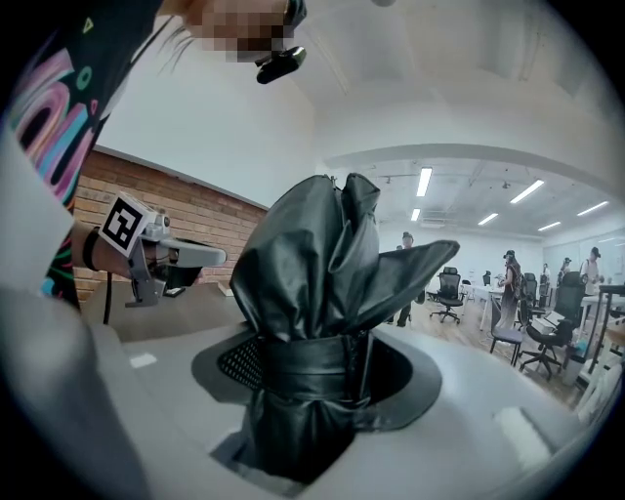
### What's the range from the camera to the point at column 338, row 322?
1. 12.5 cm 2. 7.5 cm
2.

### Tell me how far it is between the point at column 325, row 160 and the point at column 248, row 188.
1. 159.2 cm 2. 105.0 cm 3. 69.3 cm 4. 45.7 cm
2.

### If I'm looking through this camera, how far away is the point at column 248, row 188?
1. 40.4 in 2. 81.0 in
1.

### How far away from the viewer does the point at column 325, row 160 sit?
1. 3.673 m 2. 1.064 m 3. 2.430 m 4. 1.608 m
4.

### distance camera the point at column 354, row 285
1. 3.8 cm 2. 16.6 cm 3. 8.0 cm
3.

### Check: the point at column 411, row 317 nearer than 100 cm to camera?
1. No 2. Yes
1.

